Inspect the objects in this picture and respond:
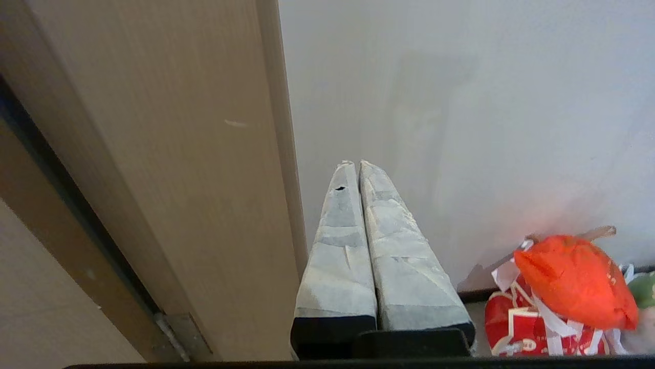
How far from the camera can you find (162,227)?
0.427 metres

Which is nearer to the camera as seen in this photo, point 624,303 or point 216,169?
point 216,169

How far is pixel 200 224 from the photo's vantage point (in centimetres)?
43.0

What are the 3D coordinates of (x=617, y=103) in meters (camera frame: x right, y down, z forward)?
(0.509, -0.149, 0.583)

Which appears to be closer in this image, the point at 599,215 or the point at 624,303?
the point at 624,303

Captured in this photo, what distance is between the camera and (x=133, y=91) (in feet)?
1.038

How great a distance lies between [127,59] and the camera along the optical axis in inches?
11.72

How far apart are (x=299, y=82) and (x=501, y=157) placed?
405mm

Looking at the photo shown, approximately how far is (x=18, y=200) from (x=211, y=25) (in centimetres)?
26.5

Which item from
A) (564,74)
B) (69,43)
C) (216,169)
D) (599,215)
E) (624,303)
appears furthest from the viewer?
(599,215)

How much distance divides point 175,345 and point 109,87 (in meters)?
0.504

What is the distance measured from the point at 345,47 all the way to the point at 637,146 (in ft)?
2.048

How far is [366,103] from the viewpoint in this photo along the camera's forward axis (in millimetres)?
525

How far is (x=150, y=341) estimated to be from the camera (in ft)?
1.765

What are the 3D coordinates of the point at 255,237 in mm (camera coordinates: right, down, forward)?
(-100, 67, 452)

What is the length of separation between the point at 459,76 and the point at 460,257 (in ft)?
1.527

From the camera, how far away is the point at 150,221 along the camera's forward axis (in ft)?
1.378

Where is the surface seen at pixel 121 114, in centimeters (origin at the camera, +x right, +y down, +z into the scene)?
(-20.7, -7.3, 32.9)

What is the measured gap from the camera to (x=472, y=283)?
89.6 cm

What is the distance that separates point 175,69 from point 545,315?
2.536ft

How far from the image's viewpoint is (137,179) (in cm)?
37.9

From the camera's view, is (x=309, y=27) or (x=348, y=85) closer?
(x=309, y=27)

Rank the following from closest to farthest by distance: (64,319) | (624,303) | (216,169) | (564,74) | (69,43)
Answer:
(69,43), (216,169), (64,319), (564,74), (624,303)
